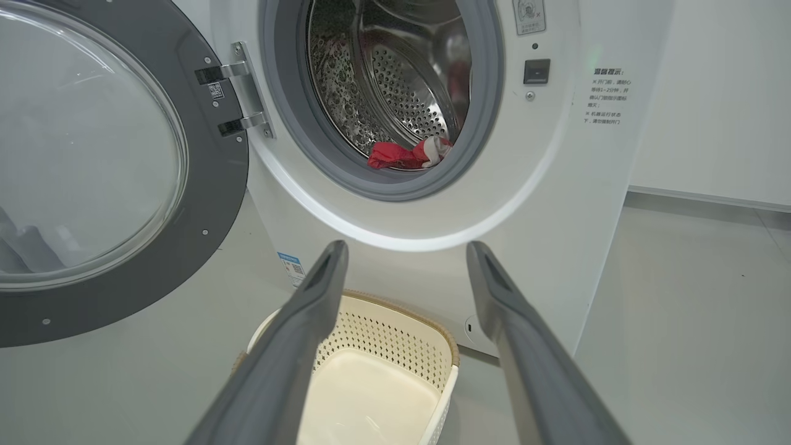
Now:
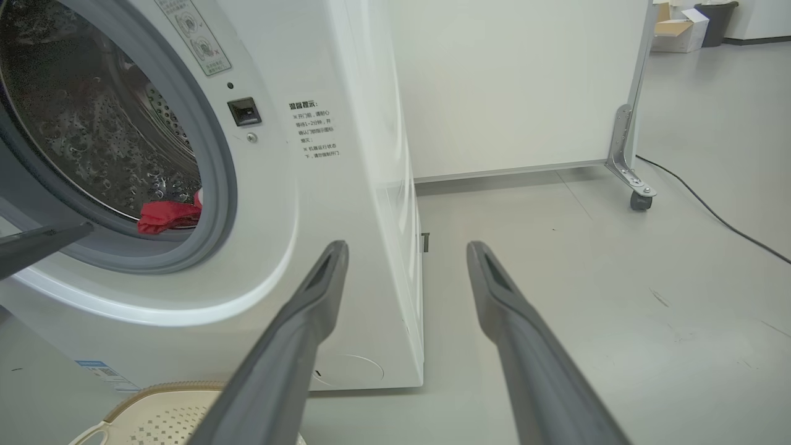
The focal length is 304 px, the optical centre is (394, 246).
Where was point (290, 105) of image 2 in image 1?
[596, 70]
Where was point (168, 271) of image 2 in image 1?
[389, 199]
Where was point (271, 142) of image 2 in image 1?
[547, 102]
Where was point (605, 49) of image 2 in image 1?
out of view
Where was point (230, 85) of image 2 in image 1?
[534, 46]
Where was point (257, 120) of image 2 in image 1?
[544, 80]
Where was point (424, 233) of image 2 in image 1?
hidden
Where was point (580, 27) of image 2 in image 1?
out of view
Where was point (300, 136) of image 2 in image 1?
[589, 100]
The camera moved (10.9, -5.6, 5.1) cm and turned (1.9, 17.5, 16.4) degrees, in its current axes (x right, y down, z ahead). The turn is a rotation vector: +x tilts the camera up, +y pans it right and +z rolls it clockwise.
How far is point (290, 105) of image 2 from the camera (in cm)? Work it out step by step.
In image 1: (596, 70)
Lens distortion: small
Corrected for the turn = (596, 70) rotated by (-1.9, -17.5, -16.4) degrees = (434, 71)
Disparity in x = 434 - 290 = 144 px
Pixels from centre = 434 - 394 = 40 px
Depth = (focal length * move right - pixels from centre * move ahead) / disparity = (304 * 10.9 - 40 * 5.1) / 144 = (3313.6 - 204) / 144 = 3109.6 / 144 = 21.6 cm
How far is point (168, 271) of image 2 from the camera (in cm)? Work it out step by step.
In image 1: (389, 199)
Lens distortion: small
Corrected for the turn = (389, 199) rotated by (-1.9, -17.5, -16.4) degrees = (281, 224)
Disparity in x = 281 - 168 = 113 px
Pixels from centre = 281 - 394 = -113 px
Depth = (focal length * move right - pixels from centre * move ahead) / disparity = (304 * 10.9 - (-113) * 5.1) / 113 = (3313.6 - (-576.3)) / 113 = 3889.9 / 113 = 34.4 cm
